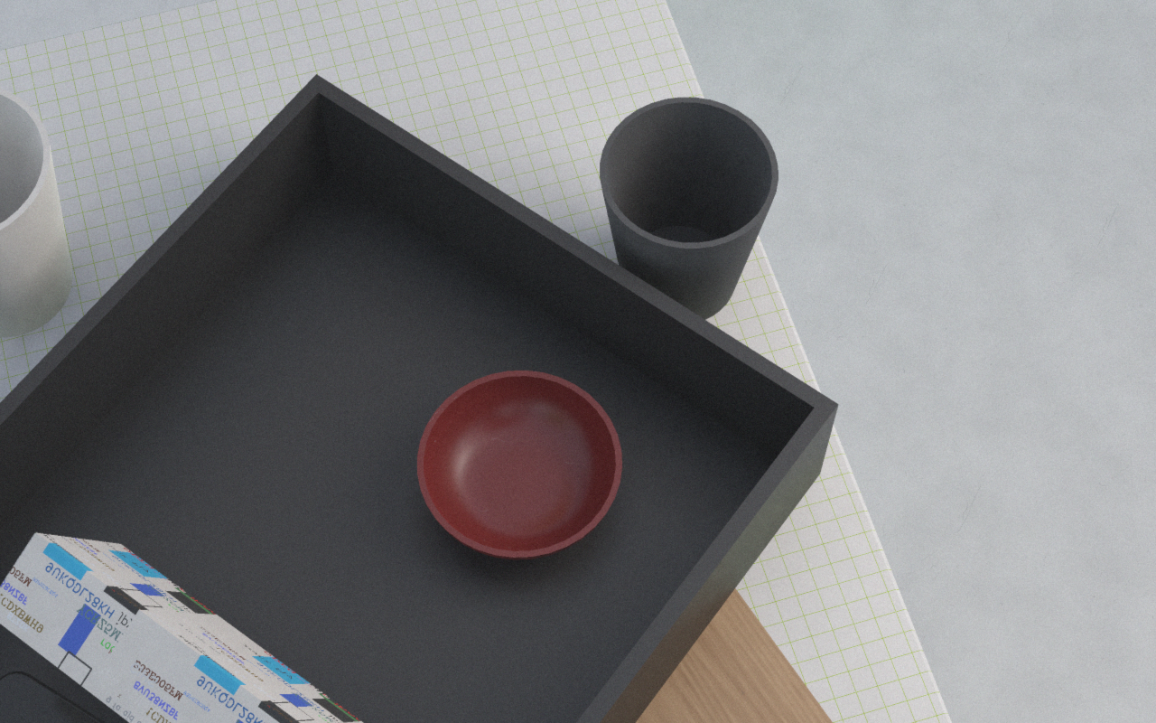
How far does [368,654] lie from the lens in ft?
3.052

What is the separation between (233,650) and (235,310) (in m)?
0.201

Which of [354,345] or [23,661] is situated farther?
[354,345]

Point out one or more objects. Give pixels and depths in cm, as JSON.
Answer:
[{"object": "cup", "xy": [687, 197], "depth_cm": 101.7}]

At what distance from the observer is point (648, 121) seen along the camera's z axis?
965 mm

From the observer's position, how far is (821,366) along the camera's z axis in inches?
75.69

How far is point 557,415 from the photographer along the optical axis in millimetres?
973

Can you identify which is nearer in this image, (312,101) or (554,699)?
(554,699)

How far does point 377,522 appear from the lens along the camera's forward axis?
3.150 ft

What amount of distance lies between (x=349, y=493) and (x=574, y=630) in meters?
0.126

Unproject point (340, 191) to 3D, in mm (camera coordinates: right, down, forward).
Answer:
(-121, -87, 1044)

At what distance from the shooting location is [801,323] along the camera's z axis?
1.943m

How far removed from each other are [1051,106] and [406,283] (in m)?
1.201

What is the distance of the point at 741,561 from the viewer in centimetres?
92.1

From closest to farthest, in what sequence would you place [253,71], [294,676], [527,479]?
[294,676]
[527,479]
[253,71]

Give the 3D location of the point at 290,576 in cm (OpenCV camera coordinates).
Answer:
(-13.3, 9.9, 94.8)

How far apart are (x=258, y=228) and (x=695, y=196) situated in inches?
8.52

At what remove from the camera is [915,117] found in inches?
80.78
